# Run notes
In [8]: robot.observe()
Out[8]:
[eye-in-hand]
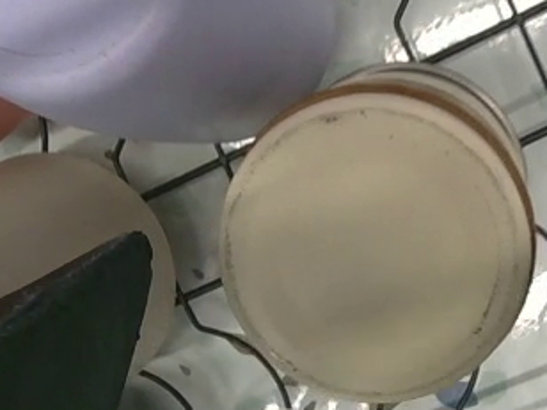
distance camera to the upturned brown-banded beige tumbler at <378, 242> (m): 0.137
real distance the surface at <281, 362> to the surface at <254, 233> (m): 0.028
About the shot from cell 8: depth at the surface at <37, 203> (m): 0.209
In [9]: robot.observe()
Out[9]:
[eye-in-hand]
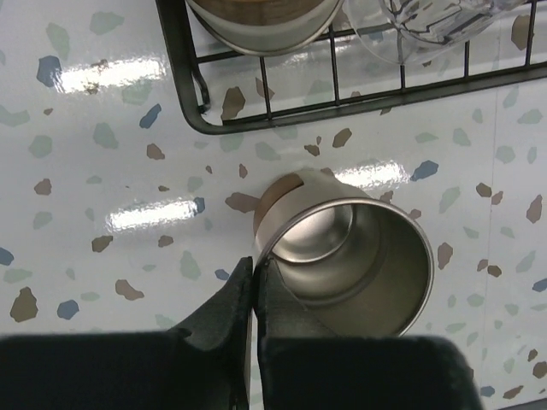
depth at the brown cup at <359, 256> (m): 0.188
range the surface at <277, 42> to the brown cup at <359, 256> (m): 0.118
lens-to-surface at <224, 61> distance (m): 0.181
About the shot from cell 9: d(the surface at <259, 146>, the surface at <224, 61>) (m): 0.050
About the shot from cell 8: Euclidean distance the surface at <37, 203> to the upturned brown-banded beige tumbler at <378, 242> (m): 0.113
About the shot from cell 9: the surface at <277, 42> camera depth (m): 0.140
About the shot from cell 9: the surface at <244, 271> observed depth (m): 0.125
